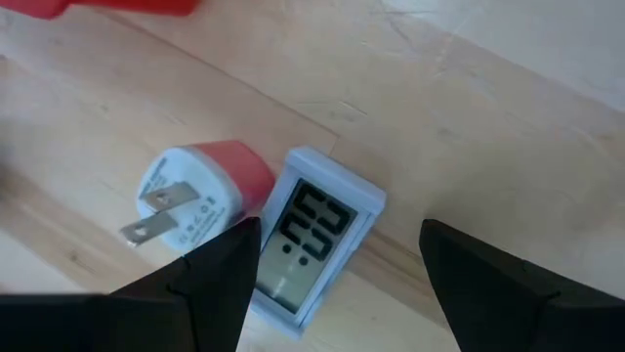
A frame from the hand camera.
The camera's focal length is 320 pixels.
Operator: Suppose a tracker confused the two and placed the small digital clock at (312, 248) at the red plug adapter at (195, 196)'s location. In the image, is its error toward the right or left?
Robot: left
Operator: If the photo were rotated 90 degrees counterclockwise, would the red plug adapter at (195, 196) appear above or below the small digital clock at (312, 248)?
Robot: below
